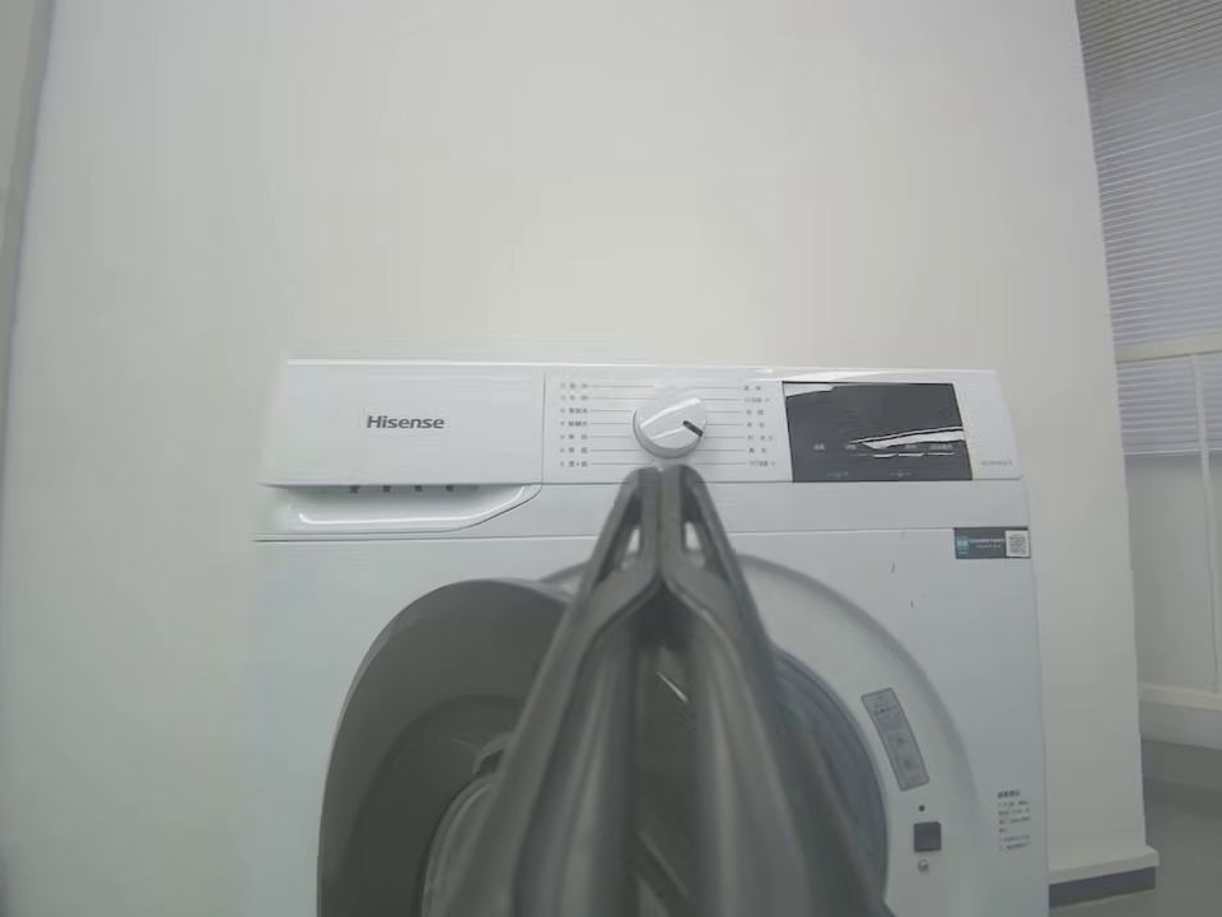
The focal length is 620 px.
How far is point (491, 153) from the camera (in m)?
1.077
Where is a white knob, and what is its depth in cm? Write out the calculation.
Location: (670, 422)
Endpoints: (635, 424), (705, 424)
Apparent size = 705 - 635 = 70 px
Physical size: about 5.4 cm
Depth = focal length * physical size / apparent size = 620 * 5.4 / 70 = 47.8 cm
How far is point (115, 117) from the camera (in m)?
0.996
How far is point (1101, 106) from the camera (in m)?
1.784
